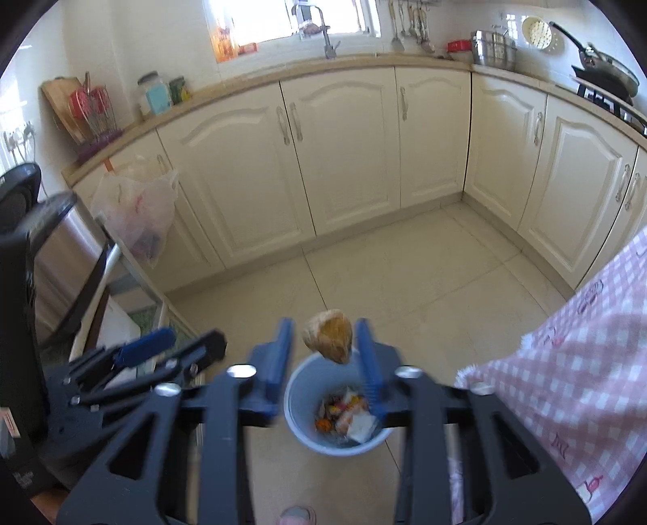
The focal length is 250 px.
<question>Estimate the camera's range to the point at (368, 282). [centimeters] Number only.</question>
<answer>99.1</answer>
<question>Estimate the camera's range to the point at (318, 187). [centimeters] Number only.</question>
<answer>95.4</answer>
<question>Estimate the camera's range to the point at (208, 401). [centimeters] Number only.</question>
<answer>6.1</answer>
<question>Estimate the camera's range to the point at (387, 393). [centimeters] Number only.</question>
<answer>7.1</answer>
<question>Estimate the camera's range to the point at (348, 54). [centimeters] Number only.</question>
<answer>104.5</answer>
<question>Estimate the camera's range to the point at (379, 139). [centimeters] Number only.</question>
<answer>88.0</answer>
